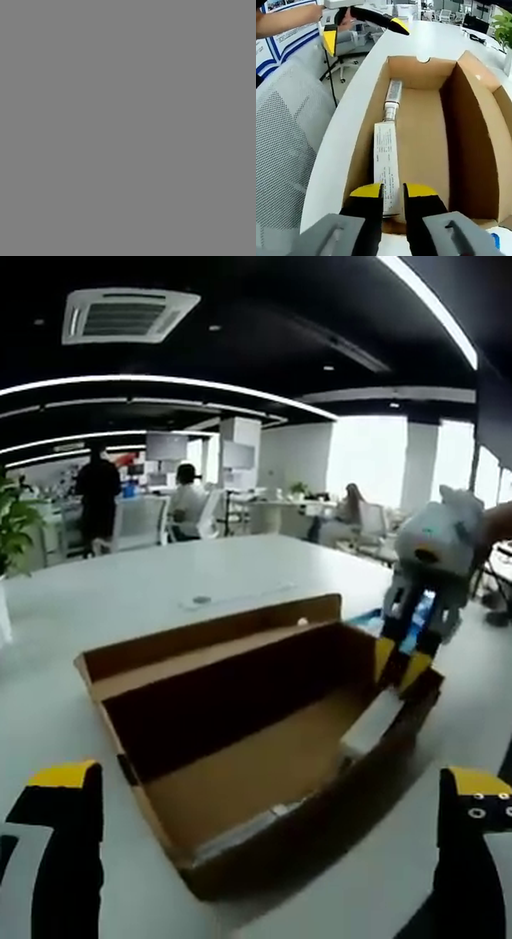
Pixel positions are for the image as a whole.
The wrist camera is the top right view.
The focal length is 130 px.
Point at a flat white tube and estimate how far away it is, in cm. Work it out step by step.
Location: (385, 165)
Opposite edges: (373, 169), (397, 168)
Span in pixels = √((397 − 373)² + (169 − 168)²) = 24 px
True span ≈ 2.5 cm
Depth = focal length × true span ÷ span in pixels = 130 × 2.5 ÷ 24 = 13.5 cm
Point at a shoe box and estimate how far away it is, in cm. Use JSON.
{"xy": [442, 135], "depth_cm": 23.2}
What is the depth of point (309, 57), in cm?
131.7
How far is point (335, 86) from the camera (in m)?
1.616
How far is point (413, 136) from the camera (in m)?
0.234
